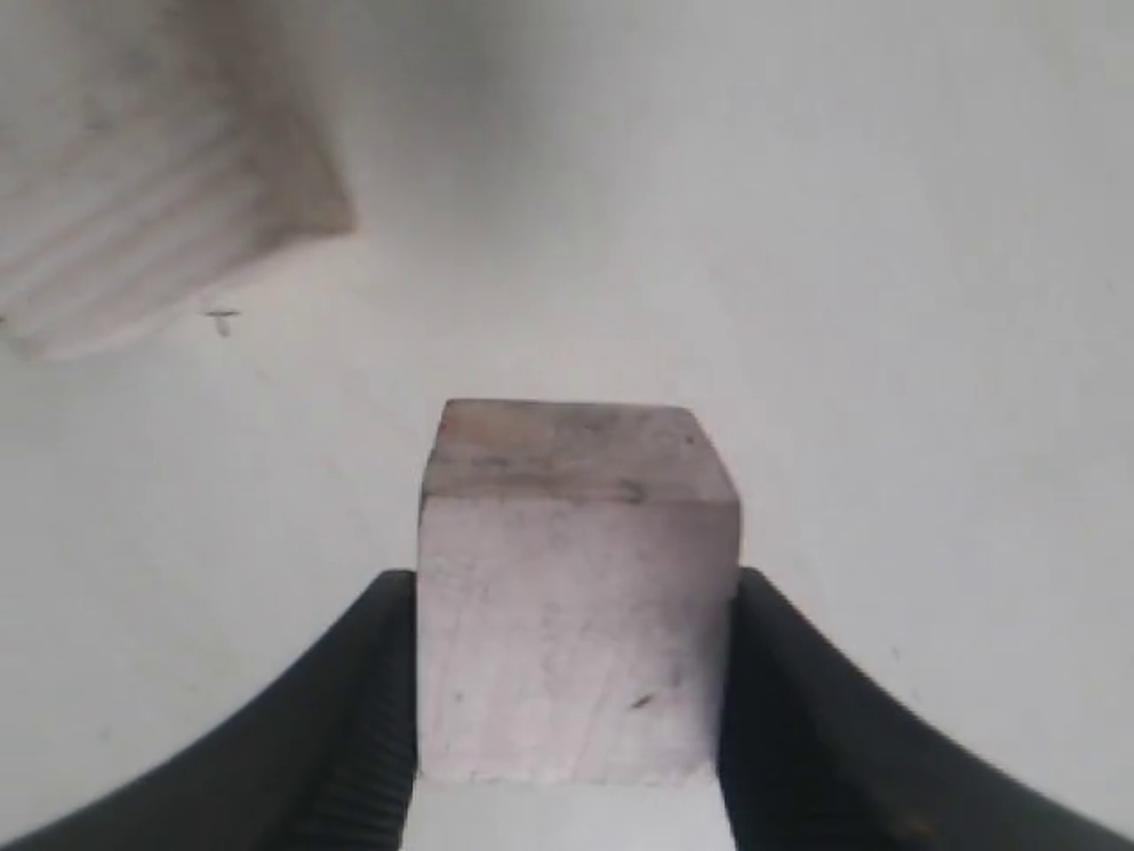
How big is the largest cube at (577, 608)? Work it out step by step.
Actual span ≈ 4.7 cm
Endpoints: (574, 781), (582, 405)
Span in pixels = √((582 − 574)² + (781 − 405)²) = 376 px
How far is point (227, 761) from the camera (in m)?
0.069
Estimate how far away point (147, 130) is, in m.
0.130
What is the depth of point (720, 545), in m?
0.093
